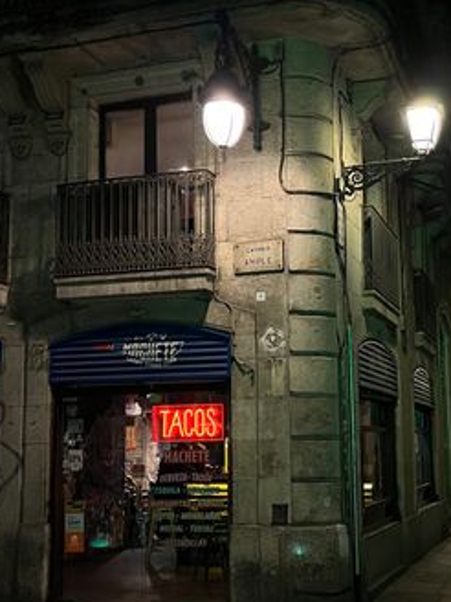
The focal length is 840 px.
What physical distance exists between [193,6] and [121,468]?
633 cm

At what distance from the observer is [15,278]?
37.7 feet

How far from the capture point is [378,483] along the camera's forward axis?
43.6ft

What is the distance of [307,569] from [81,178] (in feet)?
19.0

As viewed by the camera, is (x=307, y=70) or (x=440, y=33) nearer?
(x=307, y=70)

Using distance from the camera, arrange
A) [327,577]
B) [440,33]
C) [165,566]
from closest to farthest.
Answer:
[327,577]
[165,566]
[440,33]

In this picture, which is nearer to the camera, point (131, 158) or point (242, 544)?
point (242, 544)

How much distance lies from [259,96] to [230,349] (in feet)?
10.4

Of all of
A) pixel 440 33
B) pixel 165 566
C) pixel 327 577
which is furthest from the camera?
pixel 440 33

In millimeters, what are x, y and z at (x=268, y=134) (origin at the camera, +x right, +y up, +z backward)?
(537, 2046, -10478)

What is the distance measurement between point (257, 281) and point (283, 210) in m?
0.92

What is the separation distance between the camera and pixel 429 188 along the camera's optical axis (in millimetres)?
17171

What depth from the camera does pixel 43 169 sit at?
1161 cm

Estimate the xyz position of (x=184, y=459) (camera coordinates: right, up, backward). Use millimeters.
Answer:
(-538, -2081, -11058)

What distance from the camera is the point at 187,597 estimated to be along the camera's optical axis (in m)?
10.6

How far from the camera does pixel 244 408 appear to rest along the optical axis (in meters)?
10.1

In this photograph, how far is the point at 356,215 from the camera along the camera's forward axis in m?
12.0

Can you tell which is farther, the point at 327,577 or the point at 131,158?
the point at 131,158

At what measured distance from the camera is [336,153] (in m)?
10.9

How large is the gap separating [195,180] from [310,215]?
1.51m

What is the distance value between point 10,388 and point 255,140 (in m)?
4.58

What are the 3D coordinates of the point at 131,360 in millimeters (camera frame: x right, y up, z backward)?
(-1194, -759, -10772)

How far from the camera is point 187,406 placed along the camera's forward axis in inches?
433
